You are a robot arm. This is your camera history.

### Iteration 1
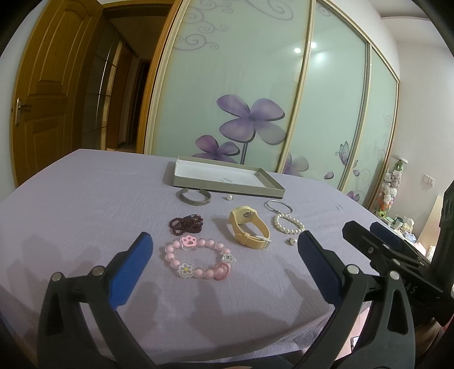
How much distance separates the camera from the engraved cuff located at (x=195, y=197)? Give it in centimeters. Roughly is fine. 37 centimetres
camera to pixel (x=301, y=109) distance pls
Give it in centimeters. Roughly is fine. 100 centimetres

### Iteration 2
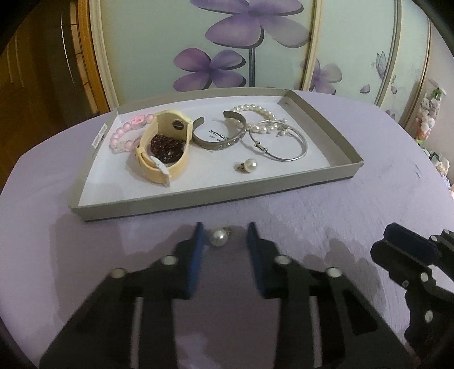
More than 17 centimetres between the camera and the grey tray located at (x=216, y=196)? nope
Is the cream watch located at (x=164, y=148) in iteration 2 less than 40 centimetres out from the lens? yep
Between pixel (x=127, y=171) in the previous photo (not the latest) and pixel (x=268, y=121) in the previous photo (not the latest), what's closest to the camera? pixel (x=127, y=171) in the previous photo (not the latest)

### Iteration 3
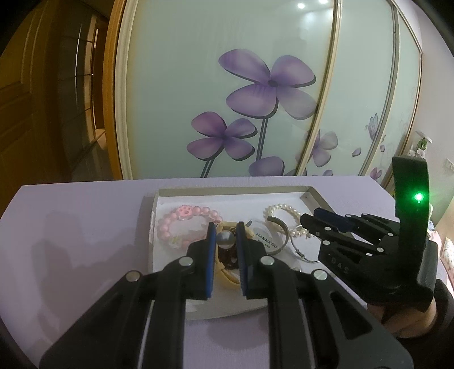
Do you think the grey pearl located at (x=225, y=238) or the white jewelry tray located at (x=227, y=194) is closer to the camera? the grey pearl
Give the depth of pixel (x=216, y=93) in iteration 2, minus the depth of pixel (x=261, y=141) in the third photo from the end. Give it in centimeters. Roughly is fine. -77 centimetres
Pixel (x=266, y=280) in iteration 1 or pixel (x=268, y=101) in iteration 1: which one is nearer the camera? pixel (x=266, y=280) in iteration 1
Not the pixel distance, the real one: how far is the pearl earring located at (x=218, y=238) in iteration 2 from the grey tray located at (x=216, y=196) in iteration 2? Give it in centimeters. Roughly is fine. 3 centimetres
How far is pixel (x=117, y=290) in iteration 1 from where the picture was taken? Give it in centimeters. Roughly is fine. 6 centimetres
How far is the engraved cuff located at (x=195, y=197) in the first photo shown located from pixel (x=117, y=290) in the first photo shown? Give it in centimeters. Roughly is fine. 31 centimetres
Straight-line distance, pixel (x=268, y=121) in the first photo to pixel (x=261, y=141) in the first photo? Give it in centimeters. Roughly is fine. 13 centimetres
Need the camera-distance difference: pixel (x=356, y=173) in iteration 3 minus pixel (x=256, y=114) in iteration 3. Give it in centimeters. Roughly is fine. 50 centimetres
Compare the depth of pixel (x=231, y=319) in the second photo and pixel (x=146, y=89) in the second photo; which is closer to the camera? pixel (x=231, y=319) in the second photo
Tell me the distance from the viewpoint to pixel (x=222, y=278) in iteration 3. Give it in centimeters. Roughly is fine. 16 centimetres
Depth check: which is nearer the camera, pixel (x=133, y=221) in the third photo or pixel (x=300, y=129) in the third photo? pixel (x=133, y=221) in the third photo
